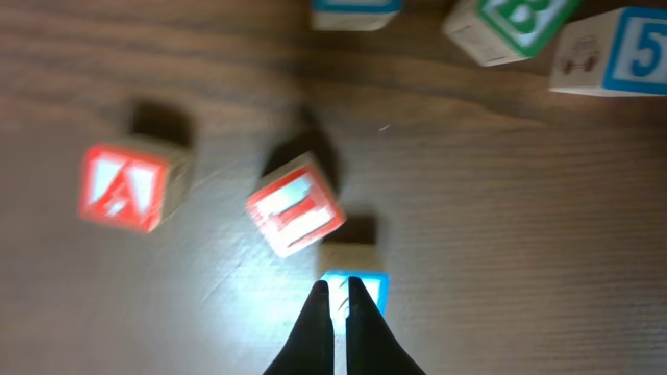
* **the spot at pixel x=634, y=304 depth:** 19.3 centimeters
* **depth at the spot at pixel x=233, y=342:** 18.5 centimeters
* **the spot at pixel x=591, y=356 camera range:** 20.1 centimeters
